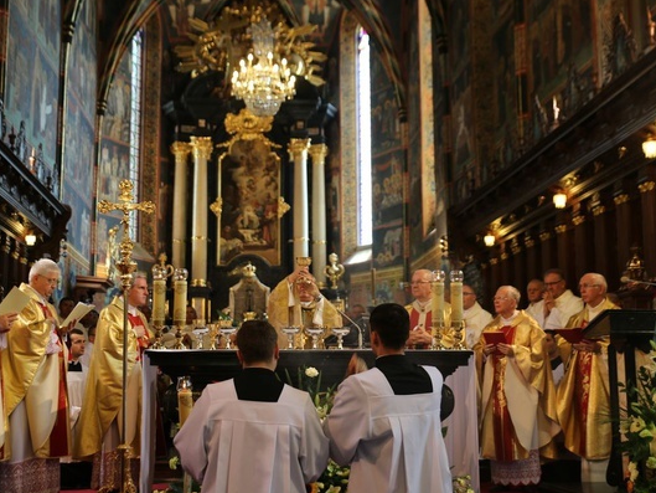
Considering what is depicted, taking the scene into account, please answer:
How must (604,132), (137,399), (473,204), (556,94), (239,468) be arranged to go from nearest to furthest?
(239,468), (137,399), (604,132), (556,94), (473,204)

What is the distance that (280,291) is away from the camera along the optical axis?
8295 mm

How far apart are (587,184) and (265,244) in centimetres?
1508

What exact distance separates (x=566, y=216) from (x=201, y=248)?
550 inches

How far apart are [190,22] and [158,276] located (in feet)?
61.8

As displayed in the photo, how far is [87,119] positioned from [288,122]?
7.34 meters

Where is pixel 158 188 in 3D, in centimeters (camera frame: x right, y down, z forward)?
(-473, -162, 2535)

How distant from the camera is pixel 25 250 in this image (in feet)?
52.0

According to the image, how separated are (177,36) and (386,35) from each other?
6.73 metres

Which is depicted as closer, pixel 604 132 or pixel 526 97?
pixel 604 132

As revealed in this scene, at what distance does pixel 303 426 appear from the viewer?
172 inches

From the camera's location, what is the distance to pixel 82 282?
18.4 meters

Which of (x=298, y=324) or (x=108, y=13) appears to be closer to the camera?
(x=298, y=324)

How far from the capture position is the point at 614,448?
21.6ft

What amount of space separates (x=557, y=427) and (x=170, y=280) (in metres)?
17.0

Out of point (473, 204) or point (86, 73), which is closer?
point (473, 204)

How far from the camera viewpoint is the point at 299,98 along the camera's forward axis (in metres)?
26.2

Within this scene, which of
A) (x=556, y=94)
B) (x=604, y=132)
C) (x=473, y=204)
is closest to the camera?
(x=604, y=132)

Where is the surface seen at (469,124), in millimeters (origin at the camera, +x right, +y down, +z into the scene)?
(2582, -2222, 16832)

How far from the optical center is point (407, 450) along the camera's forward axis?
14.6 ft

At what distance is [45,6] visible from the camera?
16934mm

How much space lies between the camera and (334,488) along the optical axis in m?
5.40

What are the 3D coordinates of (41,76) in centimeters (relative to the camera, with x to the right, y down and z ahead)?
(-520, -309, 1645)
